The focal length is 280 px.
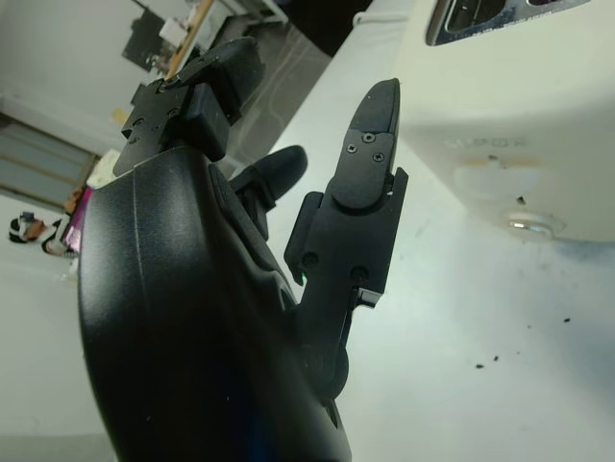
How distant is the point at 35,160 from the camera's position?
116.46 inches

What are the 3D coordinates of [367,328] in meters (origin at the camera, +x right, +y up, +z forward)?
(0.069, -0.107, 0.291)

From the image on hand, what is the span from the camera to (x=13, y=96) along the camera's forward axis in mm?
2944

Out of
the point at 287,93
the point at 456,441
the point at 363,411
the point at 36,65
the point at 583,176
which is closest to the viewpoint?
the point at 583,176

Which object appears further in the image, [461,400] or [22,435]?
[22,435]

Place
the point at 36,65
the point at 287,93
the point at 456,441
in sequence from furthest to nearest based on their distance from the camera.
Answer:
the point at 36,65
the point at 287,93
the point at 456,441

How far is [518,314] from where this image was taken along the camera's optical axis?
0.689 feet

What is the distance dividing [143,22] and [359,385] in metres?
3.56

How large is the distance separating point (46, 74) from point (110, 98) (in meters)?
0.63

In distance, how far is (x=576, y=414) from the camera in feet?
0.56

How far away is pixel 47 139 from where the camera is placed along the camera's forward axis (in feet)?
10.46

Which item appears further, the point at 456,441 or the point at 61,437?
the point at 61,437

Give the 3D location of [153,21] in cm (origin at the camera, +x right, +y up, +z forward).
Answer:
(-140.5, 193.3, 271.1)

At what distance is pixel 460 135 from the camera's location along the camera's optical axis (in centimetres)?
13.7

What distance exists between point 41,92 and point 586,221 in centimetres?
428.2

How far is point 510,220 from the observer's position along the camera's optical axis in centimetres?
18.3

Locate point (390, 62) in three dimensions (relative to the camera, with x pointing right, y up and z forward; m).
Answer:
(0.128, 0.227, 0.400)

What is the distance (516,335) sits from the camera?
20.7 cm

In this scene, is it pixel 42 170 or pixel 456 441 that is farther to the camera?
pixel 42 170

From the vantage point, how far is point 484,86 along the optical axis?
0.13 meters

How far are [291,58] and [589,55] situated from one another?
2.52m

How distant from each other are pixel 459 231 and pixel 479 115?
6.28 inches

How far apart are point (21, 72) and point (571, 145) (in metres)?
4.33
